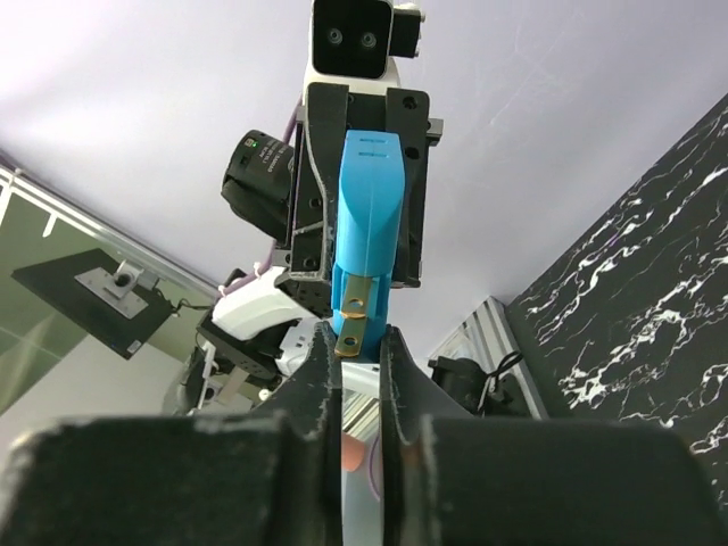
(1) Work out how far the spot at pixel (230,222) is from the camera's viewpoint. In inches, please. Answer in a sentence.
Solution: I'd estimate 30.5 in.
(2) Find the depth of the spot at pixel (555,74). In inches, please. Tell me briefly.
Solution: Around 25.6 in.
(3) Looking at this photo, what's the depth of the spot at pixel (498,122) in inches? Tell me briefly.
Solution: Depth: 27.0 in.
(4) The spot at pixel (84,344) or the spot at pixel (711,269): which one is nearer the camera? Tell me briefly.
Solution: Looks like the spot at pixel (711,269).
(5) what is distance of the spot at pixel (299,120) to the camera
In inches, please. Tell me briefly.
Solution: Close to 8.8 in.
